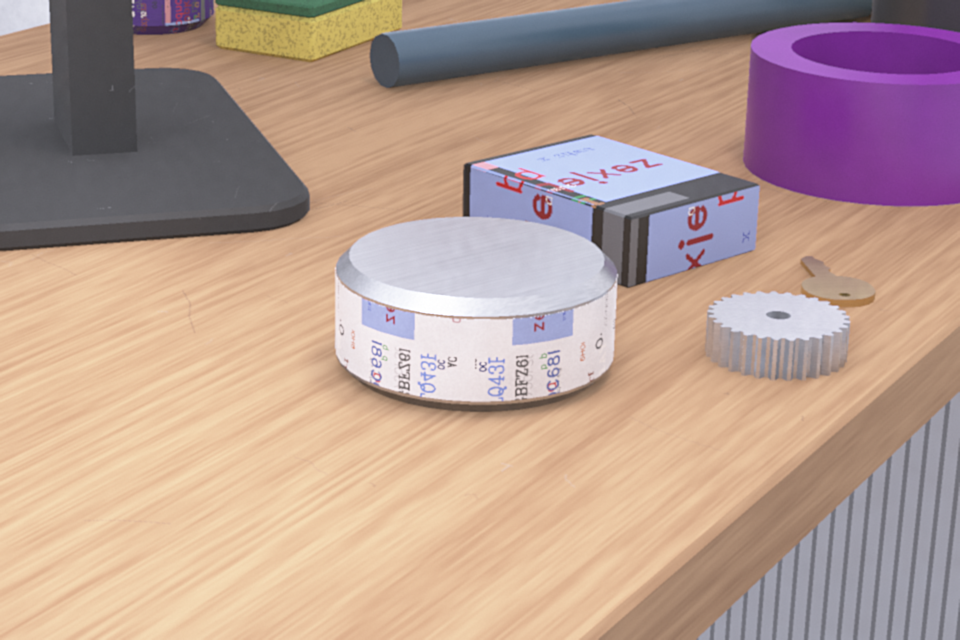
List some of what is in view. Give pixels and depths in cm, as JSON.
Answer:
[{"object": "gear", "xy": [777, 336], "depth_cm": 64.6}]

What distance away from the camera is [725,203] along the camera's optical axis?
74.6 cm

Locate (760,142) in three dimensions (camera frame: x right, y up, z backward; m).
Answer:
(0.111, 0.071, -0.849)

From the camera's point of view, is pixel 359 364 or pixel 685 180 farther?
pixel 685 180

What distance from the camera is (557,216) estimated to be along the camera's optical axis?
2.433 ft

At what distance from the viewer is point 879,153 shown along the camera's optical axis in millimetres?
815

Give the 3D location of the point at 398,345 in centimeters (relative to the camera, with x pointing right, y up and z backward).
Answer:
(-2.3, -0.7, -61.5)

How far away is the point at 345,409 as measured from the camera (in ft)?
2.03

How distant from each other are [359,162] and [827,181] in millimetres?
187

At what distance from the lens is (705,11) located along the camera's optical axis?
1.06m

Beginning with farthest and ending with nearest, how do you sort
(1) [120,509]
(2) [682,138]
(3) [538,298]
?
(2) [682,138] > (3) [538,298] > (1) [120,509]

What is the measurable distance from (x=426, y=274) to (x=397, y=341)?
0.02 m

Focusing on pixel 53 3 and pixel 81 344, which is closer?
pixel 81 344

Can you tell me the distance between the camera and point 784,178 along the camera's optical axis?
0.84m

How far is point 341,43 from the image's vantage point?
1038 millimetres

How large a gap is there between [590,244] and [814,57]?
267 mm

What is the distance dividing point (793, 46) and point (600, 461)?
331 mm

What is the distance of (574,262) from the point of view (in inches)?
25.18
